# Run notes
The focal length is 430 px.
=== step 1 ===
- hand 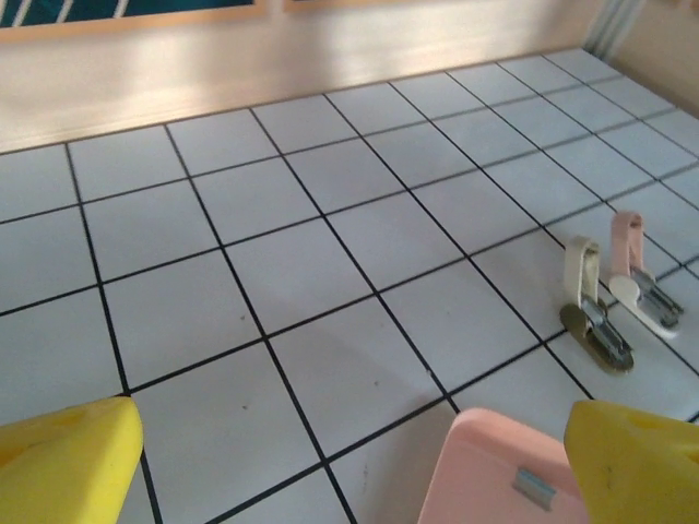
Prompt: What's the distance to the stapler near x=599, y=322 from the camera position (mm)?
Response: 343

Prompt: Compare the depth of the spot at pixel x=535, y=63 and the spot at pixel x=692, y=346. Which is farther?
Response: spot at pixel x=535, y=63

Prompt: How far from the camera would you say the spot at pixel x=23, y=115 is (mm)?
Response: 410

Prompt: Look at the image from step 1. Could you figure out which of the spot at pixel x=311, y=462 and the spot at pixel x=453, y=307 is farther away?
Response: spot at pixel x=453, y=307

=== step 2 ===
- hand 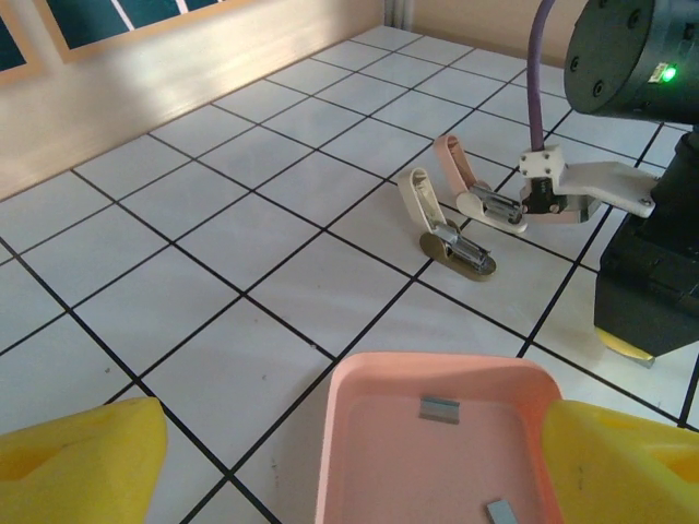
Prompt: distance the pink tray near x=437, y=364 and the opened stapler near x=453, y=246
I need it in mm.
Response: 126

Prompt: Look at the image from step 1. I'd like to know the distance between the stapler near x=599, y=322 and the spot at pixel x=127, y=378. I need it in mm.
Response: 358

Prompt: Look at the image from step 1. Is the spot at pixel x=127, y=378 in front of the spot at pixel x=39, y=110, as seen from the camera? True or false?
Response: True

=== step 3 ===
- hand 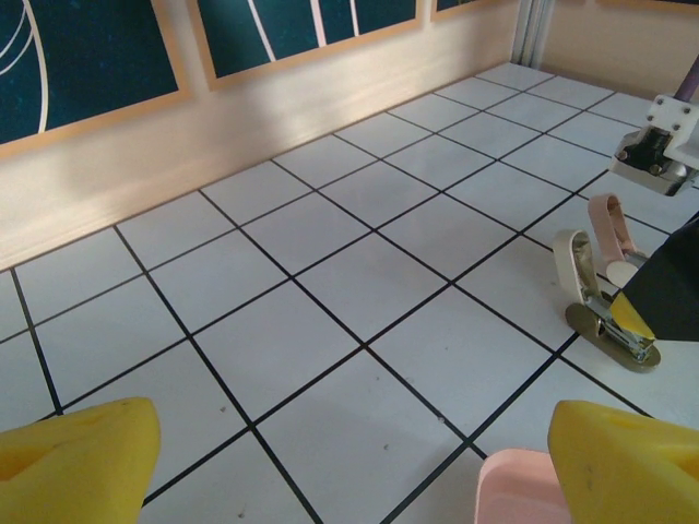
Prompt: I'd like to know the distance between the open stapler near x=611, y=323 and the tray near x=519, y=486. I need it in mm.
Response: 141

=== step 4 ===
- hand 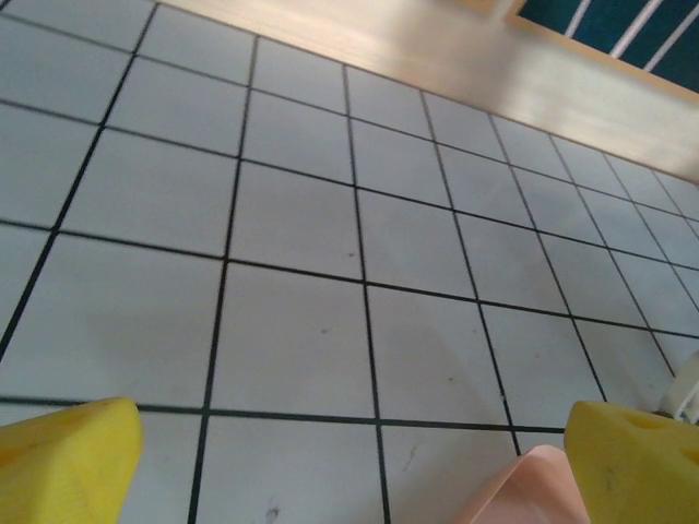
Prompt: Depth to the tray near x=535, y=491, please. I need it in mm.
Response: 261

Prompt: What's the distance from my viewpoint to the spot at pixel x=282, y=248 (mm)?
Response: 308

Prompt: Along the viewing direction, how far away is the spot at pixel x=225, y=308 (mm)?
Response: 265

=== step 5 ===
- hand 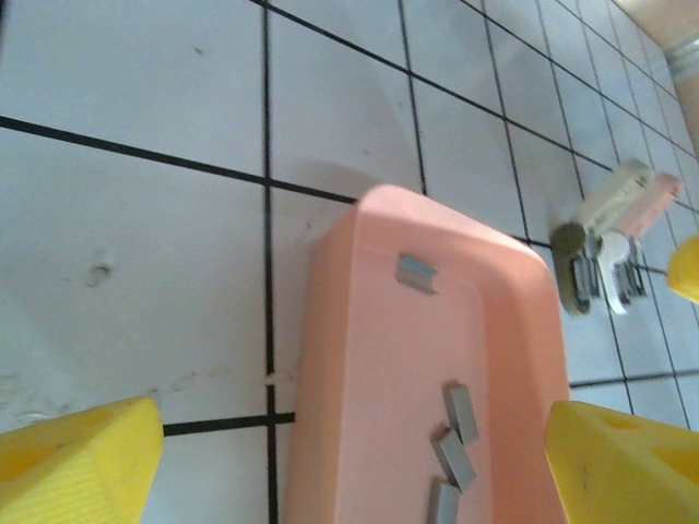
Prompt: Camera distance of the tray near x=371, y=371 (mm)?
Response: 195

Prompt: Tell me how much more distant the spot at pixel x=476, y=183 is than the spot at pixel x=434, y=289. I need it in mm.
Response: 56

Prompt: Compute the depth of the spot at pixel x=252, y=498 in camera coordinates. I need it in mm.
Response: 153

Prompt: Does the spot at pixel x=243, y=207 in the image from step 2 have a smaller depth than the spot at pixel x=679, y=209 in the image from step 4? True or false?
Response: True

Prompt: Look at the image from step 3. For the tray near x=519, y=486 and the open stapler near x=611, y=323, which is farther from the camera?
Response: open stapler

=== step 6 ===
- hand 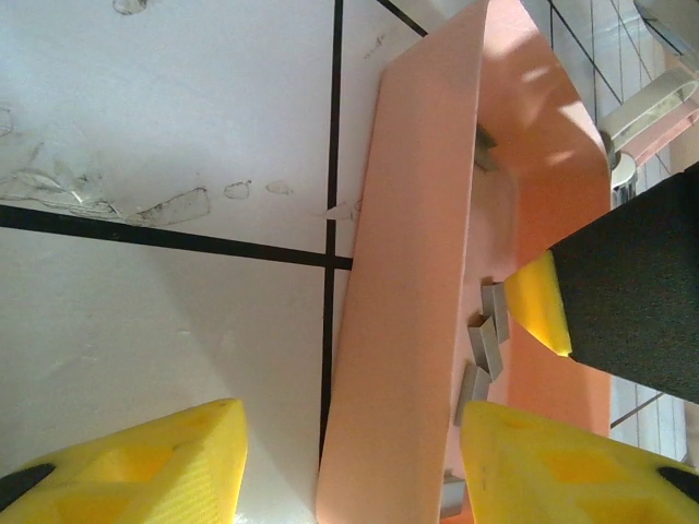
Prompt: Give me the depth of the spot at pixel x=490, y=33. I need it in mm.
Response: 143

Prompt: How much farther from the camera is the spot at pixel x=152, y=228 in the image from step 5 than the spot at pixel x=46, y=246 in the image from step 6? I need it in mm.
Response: 78

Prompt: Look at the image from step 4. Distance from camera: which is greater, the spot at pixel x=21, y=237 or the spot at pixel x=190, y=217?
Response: spot at pixel x=190, y=217

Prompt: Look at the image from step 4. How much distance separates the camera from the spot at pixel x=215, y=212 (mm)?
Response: 305

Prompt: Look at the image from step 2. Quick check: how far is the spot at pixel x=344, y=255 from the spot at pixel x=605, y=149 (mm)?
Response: 342

